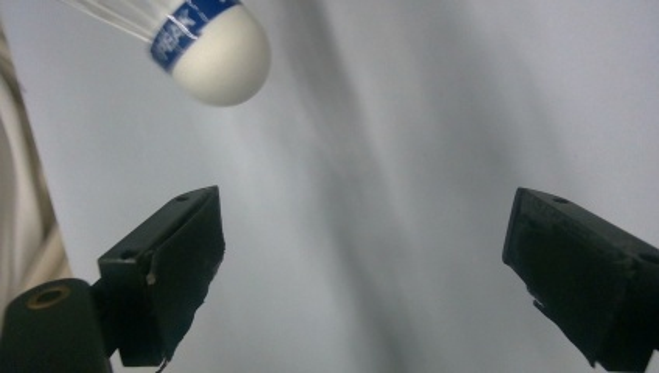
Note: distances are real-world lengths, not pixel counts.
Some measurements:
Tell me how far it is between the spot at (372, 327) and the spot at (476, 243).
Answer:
Roughly 6.7 cm in a straight line.
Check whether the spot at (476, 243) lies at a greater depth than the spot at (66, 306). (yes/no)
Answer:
yes
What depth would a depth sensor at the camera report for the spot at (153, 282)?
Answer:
It's roughly 6.5 cm from the lens.
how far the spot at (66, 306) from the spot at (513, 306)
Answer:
Approximately 17.7 cm.
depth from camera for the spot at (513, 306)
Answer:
Its depth is about 16.5 cm.
